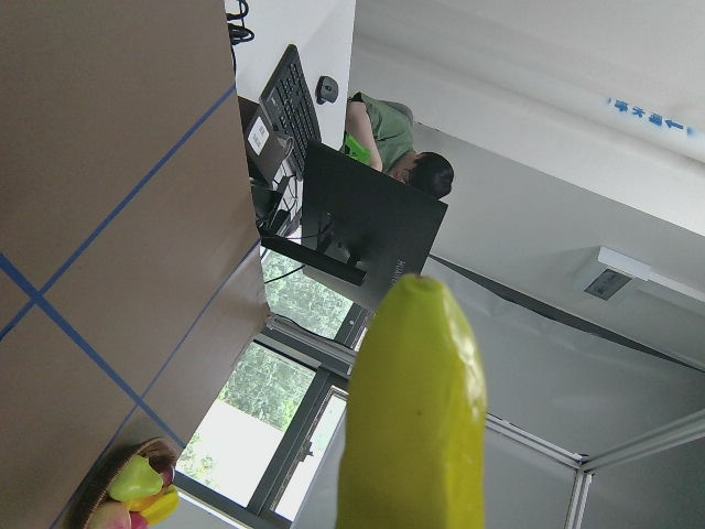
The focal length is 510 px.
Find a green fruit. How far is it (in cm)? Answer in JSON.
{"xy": [416, 401], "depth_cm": 12.2}
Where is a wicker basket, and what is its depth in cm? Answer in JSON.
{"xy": [158, 449], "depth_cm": 100.1}
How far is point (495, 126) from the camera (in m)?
2.333
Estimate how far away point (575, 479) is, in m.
1.265
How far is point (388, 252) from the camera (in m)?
1.173
